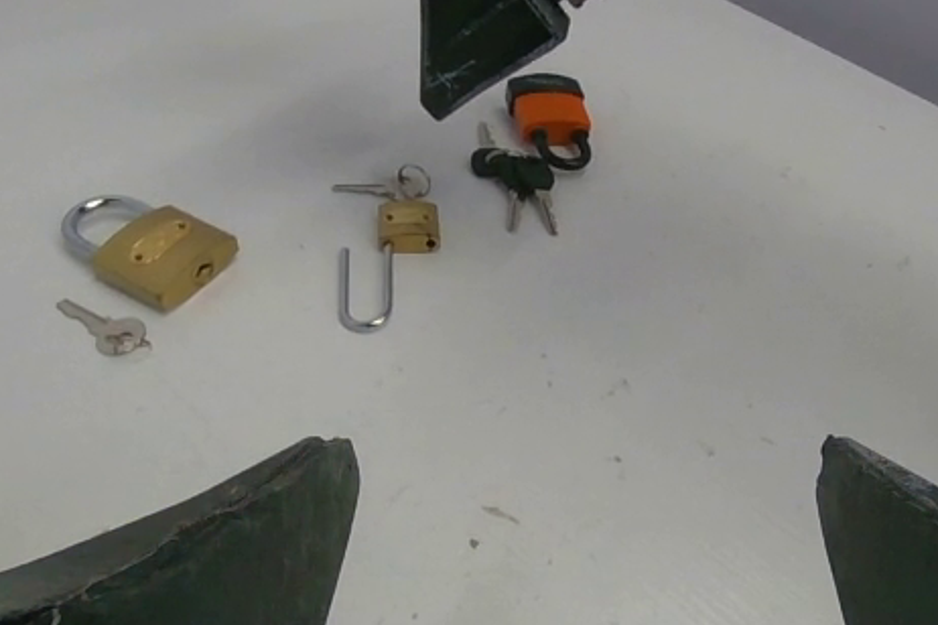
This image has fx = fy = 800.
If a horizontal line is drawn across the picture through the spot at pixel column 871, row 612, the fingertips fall above it.
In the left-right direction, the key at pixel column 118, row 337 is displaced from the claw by 19.8 cm to the left.
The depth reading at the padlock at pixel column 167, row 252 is 35.1 cm.
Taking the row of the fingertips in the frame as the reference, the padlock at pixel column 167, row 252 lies above it.
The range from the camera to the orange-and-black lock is 47.0 cm.
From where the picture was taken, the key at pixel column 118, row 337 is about 33.5 cm away.
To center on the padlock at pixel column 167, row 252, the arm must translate left.
